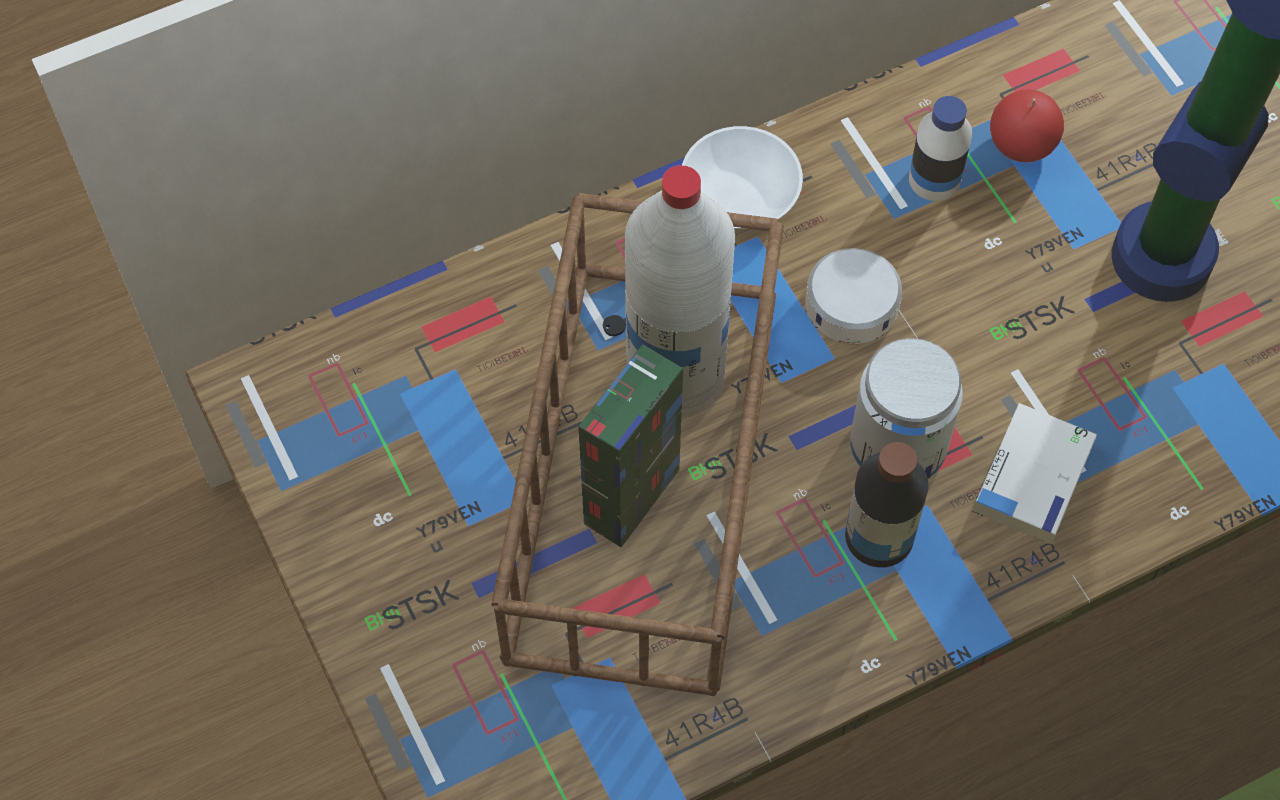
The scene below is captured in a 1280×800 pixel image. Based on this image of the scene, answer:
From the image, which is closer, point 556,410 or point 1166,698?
point 556,410

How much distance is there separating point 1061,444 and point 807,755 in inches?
28.72

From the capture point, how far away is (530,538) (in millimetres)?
1821

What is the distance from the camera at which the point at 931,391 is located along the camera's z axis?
176.3 cm

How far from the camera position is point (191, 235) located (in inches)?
85.36

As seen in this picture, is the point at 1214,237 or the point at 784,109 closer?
the point at 1214,237

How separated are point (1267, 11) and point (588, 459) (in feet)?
2.04

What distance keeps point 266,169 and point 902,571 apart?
0.77 m

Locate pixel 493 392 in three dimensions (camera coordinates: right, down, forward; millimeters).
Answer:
(-130, -7, 1902)

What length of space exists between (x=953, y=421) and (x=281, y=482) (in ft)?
1.91

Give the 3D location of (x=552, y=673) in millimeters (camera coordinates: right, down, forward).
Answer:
(-73, 228, 1779)

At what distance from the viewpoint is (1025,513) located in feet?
5.98

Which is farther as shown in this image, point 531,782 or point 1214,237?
point 1214,237

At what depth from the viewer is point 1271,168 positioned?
2014mm

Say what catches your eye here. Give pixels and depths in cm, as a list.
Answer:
- bowl [747, 171]: 200.7 cm
- bottle [886, 506]: 172.7 cm

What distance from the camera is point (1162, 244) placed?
190.0 centimetres

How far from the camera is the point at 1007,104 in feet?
6.49

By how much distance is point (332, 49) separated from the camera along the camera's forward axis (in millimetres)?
2031
